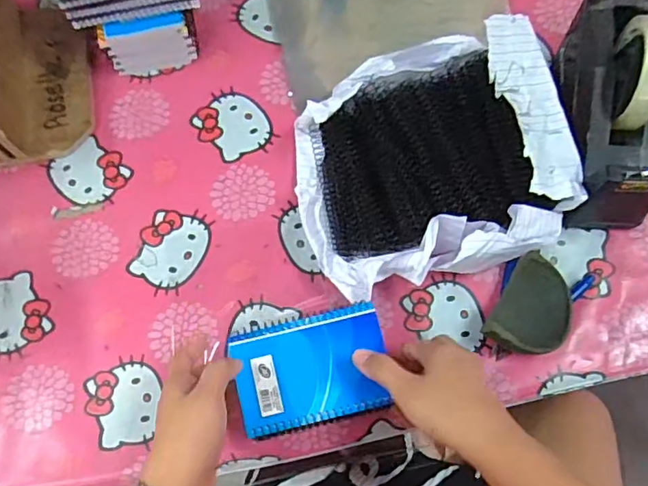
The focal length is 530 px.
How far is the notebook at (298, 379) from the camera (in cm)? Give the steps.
Edge pixels: (235, 388), (385, 350)
Real size ≈ 13.3 cm
Apparent size = √((385 - 235)² + (388 - 350)²) = 155 px
Distance from the camera = focal length · real size / apparent size = 530 · 13.3 / 155 = 45.5 cm
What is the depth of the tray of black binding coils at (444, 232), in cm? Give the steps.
Edge pixels: (297, 209), (567, 119)
Real size ≈ 27.1 cm
Apparent size = √((567 - 297)² + (209 - 119)²) = 285 px
Distance from the camera = focal length · real size / apparent size = 530 · 27.1 / 285 = 50.4 cm
